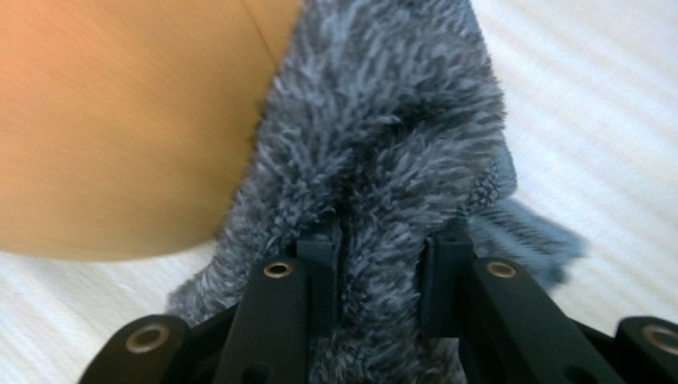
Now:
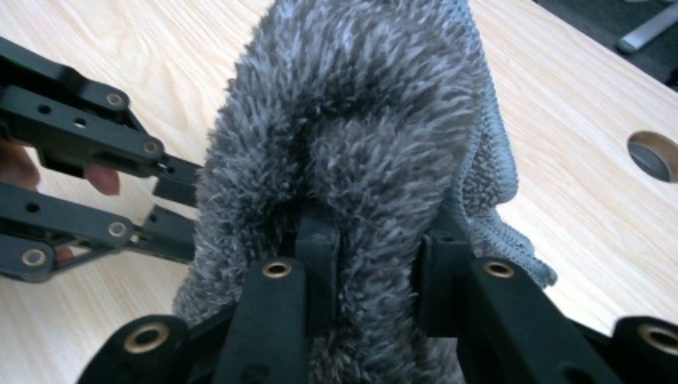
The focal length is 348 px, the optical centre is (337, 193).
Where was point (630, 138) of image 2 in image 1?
out of view
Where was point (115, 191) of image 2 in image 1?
out of view
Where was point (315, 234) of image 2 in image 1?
moved
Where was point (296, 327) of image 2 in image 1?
on the gripper
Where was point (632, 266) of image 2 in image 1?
out of view
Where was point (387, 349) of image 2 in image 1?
moved
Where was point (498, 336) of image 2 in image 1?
on the gripper
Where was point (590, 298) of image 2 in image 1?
[599, 64]
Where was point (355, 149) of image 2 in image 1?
moved
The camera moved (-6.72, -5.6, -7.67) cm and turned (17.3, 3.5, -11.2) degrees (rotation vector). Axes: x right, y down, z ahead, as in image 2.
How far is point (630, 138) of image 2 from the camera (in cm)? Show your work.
In image 1: out of view, so can't triangulate
Depth by eye: about 28.8 cm
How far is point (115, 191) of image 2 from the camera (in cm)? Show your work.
In image 1: out of view, so can't triangulate
Depth by eye: about 16.4 cm
